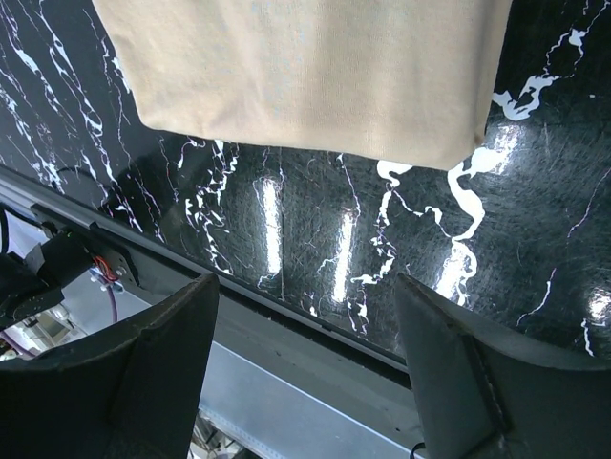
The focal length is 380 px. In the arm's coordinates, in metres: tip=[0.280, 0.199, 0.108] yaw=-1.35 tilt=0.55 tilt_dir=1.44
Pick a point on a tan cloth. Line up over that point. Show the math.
Tan cloth: at (374, 78)
Where the gripper would land: (392, 170)
Error right in the image ~ -0.004 m
Error up in the image ~ 0.059 m
Image right, in the arm's axes = (cos(yaw), sin(yaw)) = (cos(-1.35), sin(-1.35)) = (0.219, -0.976)
Image up, in the arm's axes = (-sin(yaw), cos(yaw)) = (0.976, 0.219)
Move = error right * image right + error up * image up = -0.004 * (0.219, -0.976) + 0.059 * (0.976, 0.219) = (0.057, 0.017) m
Target = tip + move = (0.280, 0.199) + (0.057, 0.017) = (0.337, 0.216) m
Distance to move = sqrt(0.057**2 + 0.017**2) = 0.059 m
Already lined up (within 0.02 m)? 0.059 >= 0.02, so no
